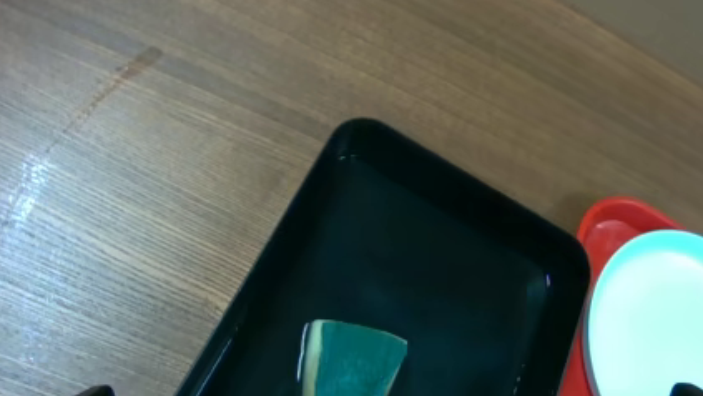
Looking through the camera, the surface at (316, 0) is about 42 centimetres away.
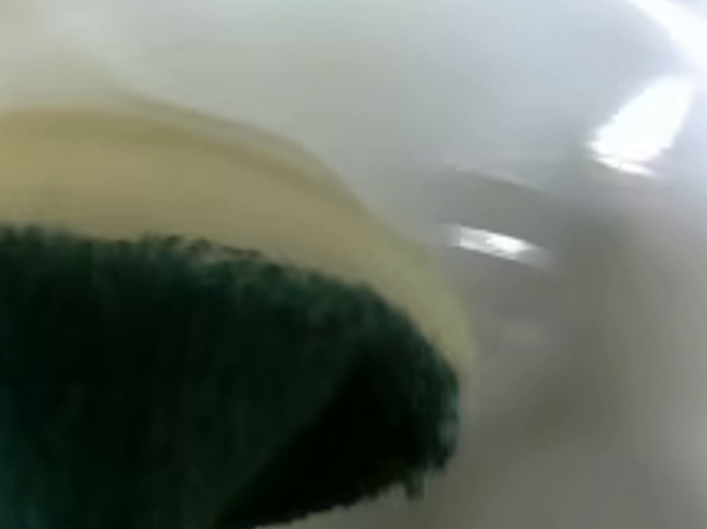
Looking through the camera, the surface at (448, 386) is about 13 centimetres away.
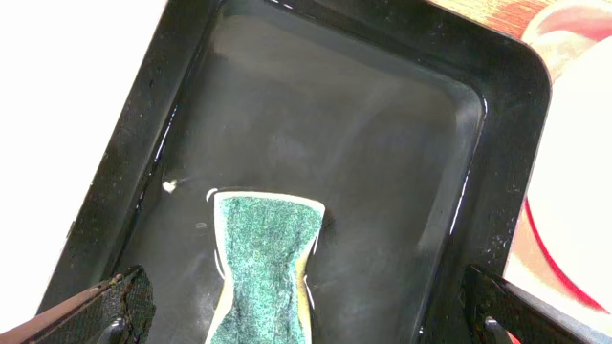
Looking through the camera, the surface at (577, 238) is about 19 centimetres away.
